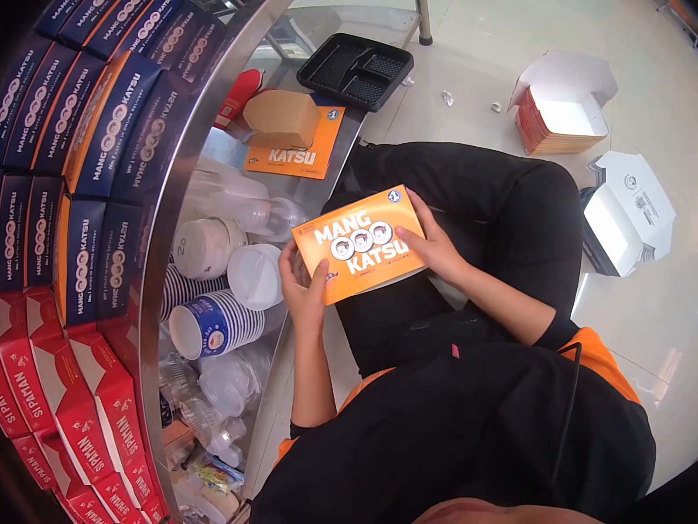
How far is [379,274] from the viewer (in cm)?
39.0

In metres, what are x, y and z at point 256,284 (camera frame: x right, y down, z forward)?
(-0.188, 0.045, 0.525)

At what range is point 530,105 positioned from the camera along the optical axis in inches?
15.69

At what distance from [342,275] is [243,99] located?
0.553m

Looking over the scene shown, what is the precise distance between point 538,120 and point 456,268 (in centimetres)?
38.2

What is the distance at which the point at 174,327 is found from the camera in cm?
44.8

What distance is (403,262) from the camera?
0.387 m

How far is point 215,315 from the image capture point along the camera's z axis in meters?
0.461

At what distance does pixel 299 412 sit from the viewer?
371mm

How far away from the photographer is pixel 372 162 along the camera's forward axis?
0.550m

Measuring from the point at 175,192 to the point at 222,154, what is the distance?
0.498m

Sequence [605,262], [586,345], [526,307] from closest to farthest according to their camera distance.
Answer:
[586,345]
[526,307]
[605,262]

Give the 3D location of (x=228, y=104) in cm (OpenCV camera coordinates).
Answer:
(-31.1, -39.8, 54.9)

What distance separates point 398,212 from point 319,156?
252mm

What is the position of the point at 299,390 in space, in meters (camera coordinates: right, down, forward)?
(-0.077, 0.194, 0.372)

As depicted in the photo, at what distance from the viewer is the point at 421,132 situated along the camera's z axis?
604 mm

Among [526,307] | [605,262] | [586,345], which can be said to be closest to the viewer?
[586,345]

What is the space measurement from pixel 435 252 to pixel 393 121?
435mm

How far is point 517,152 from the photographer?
54.5 centimetres

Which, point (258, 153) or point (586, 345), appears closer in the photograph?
point (586, 345)

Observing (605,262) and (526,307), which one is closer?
(526,307)

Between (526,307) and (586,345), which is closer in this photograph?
(586,345)

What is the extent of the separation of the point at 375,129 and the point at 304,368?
575mm
